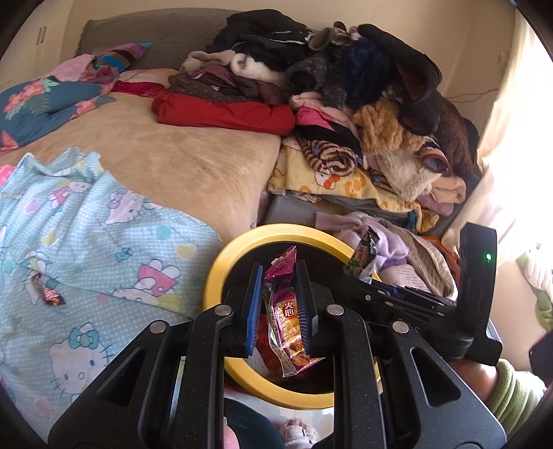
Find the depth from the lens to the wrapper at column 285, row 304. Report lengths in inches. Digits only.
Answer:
5
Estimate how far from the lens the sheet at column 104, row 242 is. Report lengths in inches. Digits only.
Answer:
9
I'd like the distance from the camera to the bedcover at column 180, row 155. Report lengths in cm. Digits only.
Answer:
46
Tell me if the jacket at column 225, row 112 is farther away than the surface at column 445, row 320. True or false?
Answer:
true
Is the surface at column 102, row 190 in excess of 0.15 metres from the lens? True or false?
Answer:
true
